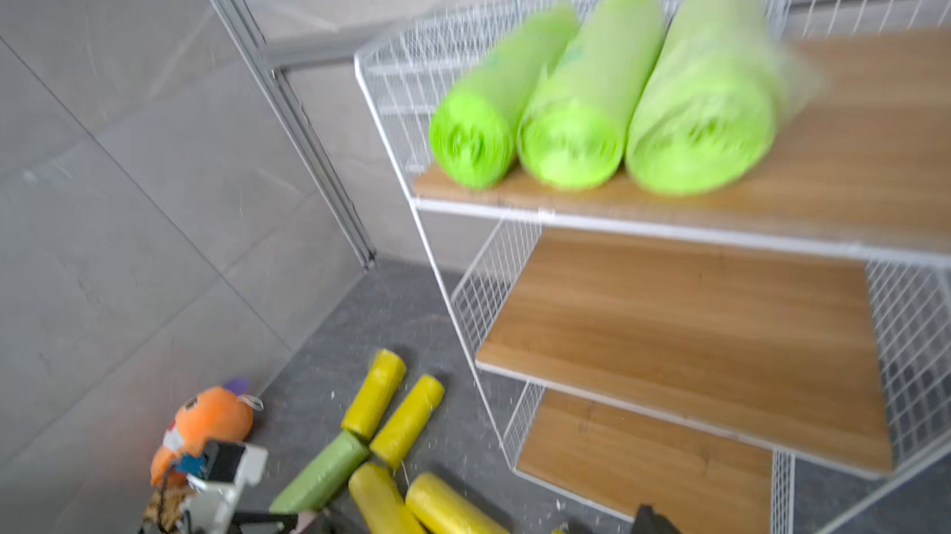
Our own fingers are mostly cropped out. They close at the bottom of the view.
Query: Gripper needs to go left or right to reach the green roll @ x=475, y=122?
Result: Left
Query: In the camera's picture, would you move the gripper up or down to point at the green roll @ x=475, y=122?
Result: Up
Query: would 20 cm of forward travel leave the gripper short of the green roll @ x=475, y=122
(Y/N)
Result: N
